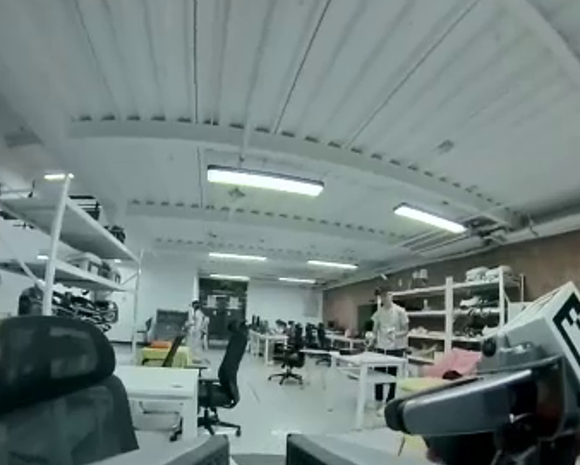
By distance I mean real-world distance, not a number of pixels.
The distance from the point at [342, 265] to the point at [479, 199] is 271 cm.
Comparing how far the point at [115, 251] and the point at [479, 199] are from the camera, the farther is the point at [479, 199].
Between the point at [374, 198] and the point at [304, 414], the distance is 301 cm.
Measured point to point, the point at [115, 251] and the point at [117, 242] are 31 cm apart.
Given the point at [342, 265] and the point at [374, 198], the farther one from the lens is the point at [342, 265].
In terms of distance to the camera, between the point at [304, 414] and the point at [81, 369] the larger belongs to the point at [304, 414].
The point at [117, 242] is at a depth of 230 cm.
